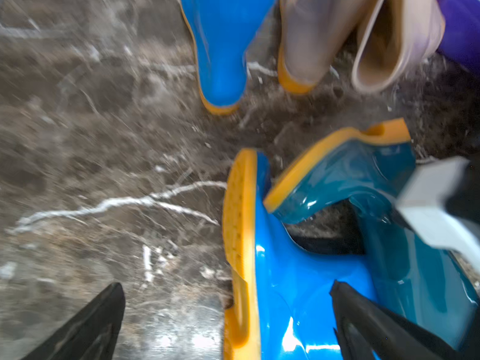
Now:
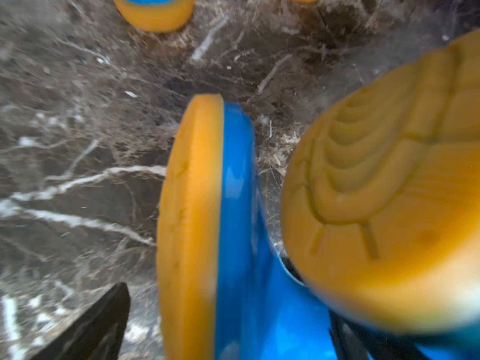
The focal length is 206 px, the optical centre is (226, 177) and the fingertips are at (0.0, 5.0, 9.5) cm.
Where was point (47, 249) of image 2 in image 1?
[165, 222]
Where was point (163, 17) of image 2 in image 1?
[225, 106]
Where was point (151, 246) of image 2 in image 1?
[216, 225]
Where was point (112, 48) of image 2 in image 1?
[199, 122]
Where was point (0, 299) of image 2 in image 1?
[142, 246]
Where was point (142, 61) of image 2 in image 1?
[213, 128]
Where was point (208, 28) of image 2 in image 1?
[247, 110]
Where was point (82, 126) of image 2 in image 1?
[184, 161]
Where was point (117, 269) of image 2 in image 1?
[198, 235]
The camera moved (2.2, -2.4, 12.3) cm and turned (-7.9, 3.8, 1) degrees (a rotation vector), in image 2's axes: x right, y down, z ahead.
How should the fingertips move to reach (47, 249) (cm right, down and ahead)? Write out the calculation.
Same point in image 1: (165, 222)
Lens distortion: small
With the camera's turn undone = (165, 222) rotated by (7.9, -3.8, -1) degrees = (152, 195)
Shift in x = 152 - 47 = 105 px
Pixels from centre = 152 - 226 = -74 px
Depth = (focal length * move right - pixels from centre * move ahead) / shift = (206 * 2.2 - (-74) * 12.3) / 105 = (453.2 - (-910.2)) / 105 = 1363.4 / 105 = 13.0 cm
Right of the camera ~ -11.3 cm
Down from the camera ~ 4.3 cm
Offset = (right, down, depth) - fingertips = (-11.3, 4.3, 13.0) - (0.0, 5.0, 9.5) = (-11.3, -0.7, 3.5) cm
Is that point where the fingertips would close? no
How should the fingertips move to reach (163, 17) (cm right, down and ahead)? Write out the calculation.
Same point in image 1: (225, 106)
Lens distortion: small
With the camera's turn undone = (225, 106) rotated by (7.9, -3.8, -1) degrees = (209, 72)
Shift in y = 72 - 17 = 55 px
Pixels from centre = 72 - 177 = -105 px
Depth = (focal length * move down - pixels from centre * move ahead) / shift = (206 * (-2.4) - (-105) * 12.3) / 55 = (-494.4 - (-1291.5)) / 55 = 797.1 / 55 = 14.5 cm
Right of the camera ~ -4.5 cm
Down from the camera ~ -10.6 cm
Offset = (right, down, depth) - fingertips = (-4.5, -10.6, 14.5) - (0.0, 5.0, 9.5) = (-4.5, -15.6, 5.0) cm
Is that point where the fingertips would close? no
